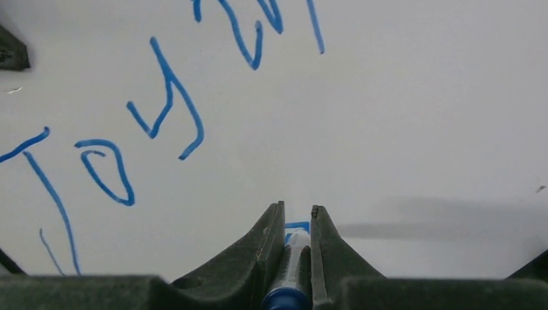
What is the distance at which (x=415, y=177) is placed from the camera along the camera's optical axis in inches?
7.89

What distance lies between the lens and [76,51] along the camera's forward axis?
0.203 m

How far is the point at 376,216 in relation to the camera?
8.09 inches

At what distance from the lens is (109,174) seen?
0.213 metres

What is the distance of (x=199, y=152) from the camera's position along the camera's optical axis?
0.207 m

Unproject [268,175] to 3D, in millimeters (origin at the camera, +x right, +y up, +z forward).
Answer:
(-3, -11, 206)

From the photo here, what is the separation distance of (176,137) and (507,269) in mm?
202

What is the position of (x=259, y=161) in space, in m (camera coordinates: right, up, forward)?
(-0.007, -0.004, 0.205)

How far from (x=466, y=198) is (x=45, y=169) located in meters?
0.229

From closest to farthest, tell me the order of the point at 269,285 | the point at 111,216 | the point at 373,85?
1. the point at 269,285
2. the point at 373,85
3. the point at 111,216

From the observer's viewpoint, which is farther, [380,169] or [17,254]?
[17,254]

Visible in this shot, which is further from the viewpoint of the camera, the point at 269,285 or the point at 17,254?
the point at 17,254

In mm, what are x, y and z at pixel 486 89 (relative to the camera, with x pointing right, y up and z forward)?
(112, 35, 190)

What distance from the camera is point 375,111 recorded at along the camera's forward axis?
0.196 metres

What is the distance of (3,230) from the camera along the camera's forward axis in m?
0.222

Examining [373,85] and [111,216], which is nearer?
[373,85]

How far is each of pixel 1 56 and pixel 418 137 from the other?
21.4 centimetres

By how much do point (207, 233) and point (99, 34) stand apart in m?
0.117

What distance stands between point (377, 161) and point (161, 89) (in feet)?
0.391

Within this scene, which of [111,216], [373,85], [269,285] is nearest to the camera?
[269,285]

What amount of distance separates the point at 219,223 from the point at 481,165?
0.484 ft

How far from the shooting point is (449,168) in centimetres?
19.8

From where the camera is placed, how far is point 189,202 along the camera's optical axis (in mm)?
212
